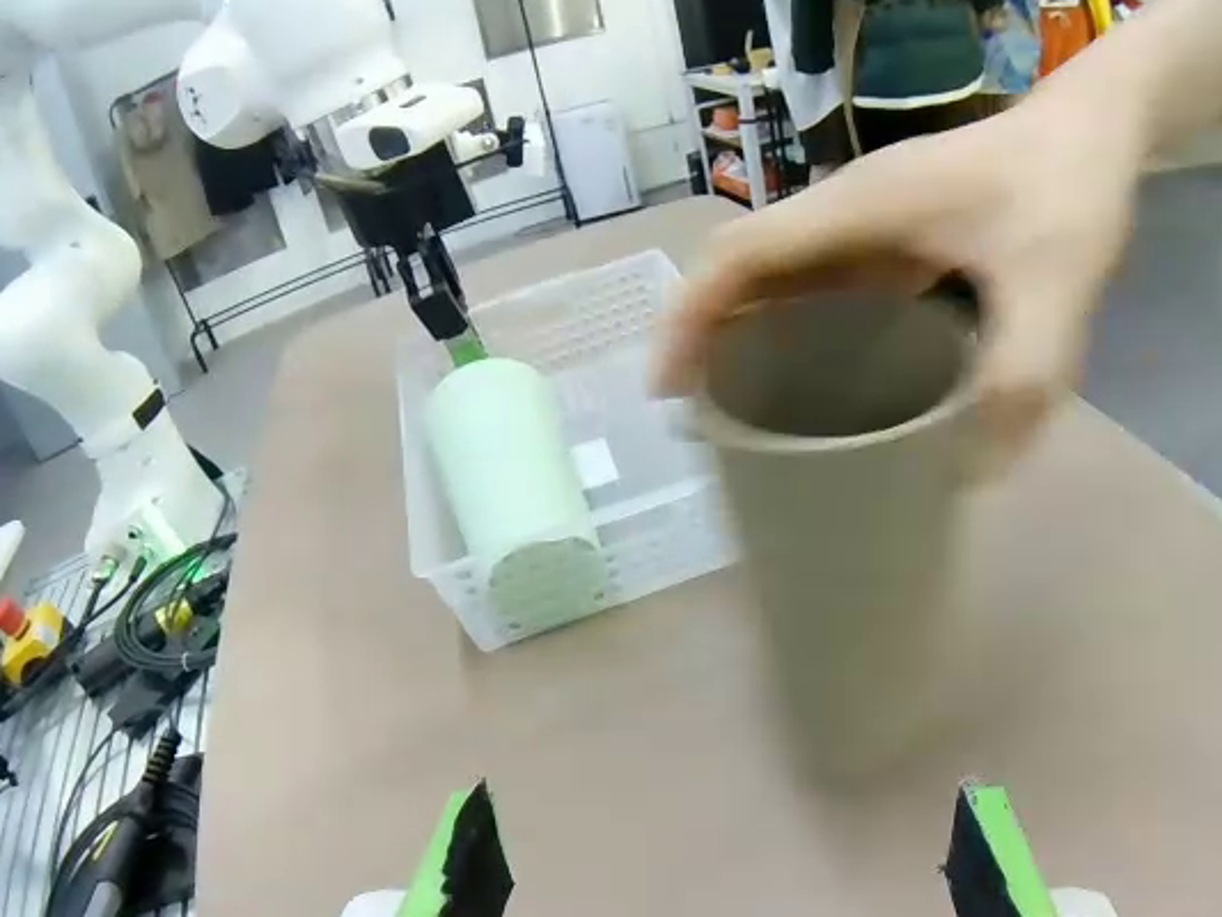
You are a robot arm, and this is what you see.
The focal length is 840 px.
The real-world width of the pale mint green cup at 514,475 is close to 7.0 cm.
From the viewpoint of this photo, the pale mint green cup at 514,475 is 42.6 cm away.
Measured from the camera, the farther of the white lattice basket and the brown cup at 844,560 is the white lattice basket.
